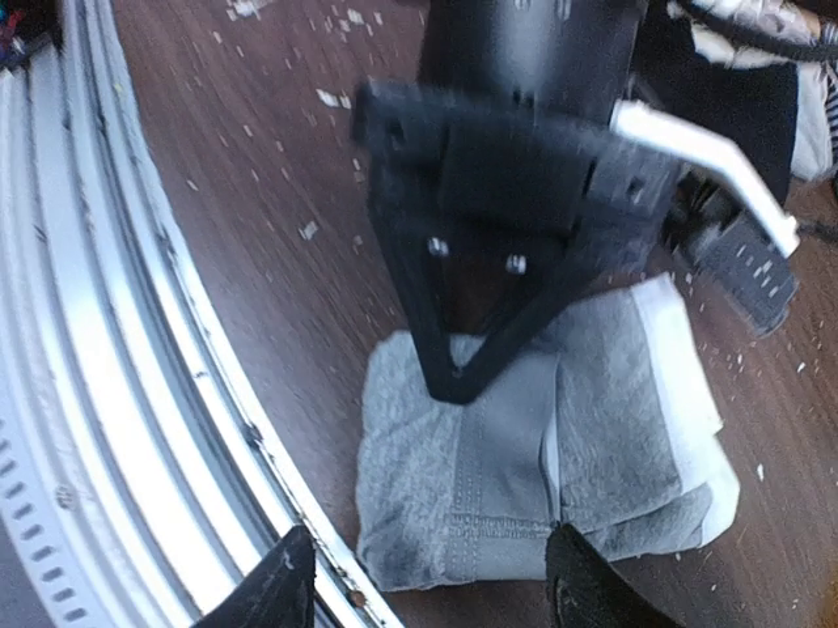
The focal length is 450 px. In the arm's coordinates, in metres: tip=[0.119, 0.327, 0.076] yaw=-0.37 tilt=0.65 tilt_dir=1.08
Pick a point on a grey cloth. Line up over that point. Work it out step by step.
Grey cloth: pixel (585, 437)
Where the gripper would land: (420, 515)
Offset right in the image ≈ 0.064 m
Offset up in the image ≈ 0.022 m
Image right, in the arm's axes = (cos(yaw), sin(yaw)) = (cos(-0.37), sin(-0.37)) = (0.932, -0.362)
Image up, in the arm's axes = (-sin(yaw), cos(yaw)) = (0.362, 0.932)
Move = offset right × image right + offset up × image up = 0.064 × (0.932, -0.362) + 0.022 × (0.362, 0.932) = (0.068, -0.003) m
Target = tip + move = (0.119, 0.327) + (0.068, -0.003) = (0.187, 0.324) m
Length of the move = √(0.068² + (-0.003)²) = 0.068 m
Lined up before the move (within 0.02 m)? 0.068 ≥ 0.02, so no
